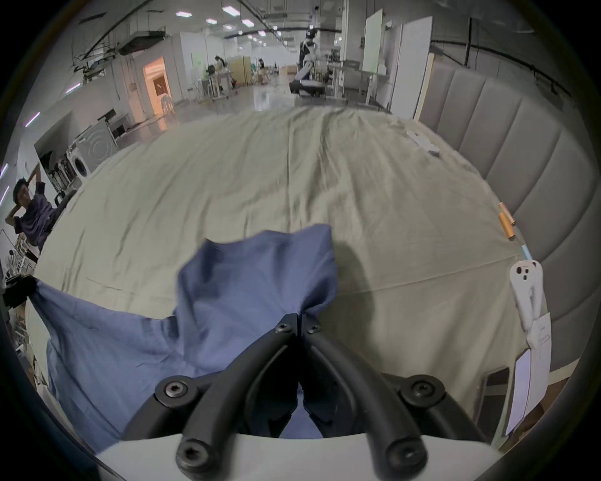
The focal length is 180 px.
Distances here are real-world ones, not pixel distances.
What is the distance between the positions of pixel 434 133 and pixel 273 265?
816 mm

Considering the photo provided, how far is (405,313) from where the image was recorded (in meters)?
0.161

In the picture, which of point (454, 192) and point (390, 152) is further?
point (390, 152)

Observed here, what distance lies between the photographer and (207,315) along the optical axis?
15.0 centimetres

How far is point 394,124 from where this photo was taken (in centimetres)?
51.1

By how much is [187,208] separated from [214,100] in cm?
534.5

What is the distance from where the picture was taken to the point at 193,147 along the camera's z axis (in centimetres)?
39.8

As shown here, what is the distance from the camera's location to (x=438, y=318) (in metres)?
0.153

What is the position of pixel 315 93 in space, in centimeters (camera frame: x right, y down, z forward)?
(27.9, -290.5, 270.5)

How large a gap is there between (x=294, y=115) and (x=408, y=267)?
0.585m

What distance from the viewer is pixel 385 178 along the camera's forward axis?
0.961ft

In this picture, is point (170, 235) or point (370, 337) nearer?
point (370, 337)

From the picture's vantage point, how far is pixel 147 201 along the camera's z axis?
0.268 meters

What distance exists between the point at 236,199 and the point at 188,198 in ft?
0.319

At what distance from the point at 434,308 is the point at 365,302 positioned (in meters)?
0.090

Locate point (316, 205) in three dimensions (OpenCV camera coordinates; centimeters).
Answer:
(2.2, -5.0, 24.8)

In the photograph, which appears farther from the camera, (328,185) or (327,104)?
(327,104)

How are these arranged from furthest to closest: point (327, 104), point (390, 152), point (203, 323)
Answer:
point (327, 104)
point (390, 152)
point (203, 323)

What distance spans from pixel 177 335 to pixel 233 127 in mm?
570

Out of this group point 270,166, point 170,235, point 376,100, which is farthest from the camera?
point 376,100

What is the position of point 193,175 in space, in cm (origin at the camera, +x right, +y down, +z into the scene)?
(-21.9, -13.3, 30.6)

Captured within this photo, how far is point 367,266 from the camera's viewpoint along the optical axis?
194 millimetres

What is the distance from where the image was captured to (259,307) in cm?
14.9
